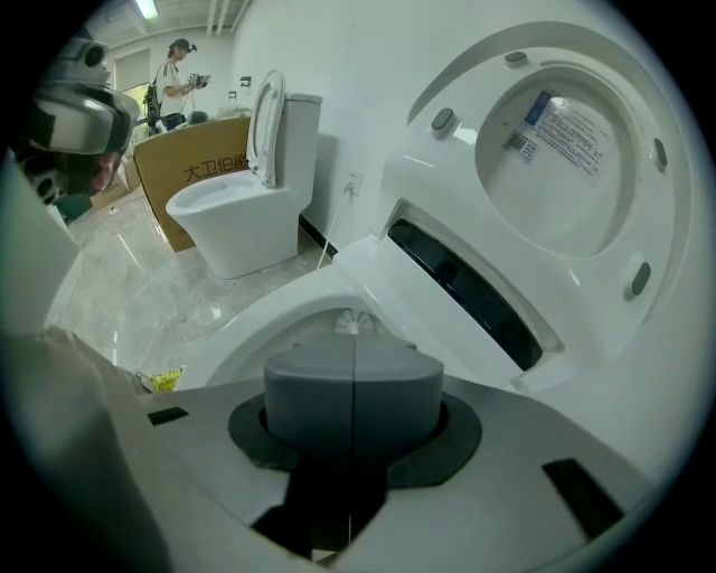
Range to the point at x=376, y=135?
0.42 m.
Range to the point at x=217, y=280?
0.69 m.
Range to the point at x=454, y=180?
0.17 m.
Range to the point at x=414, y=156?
0.19 m.
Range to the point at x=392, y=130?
0.38 m.
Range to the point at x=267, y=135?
0.40 m.
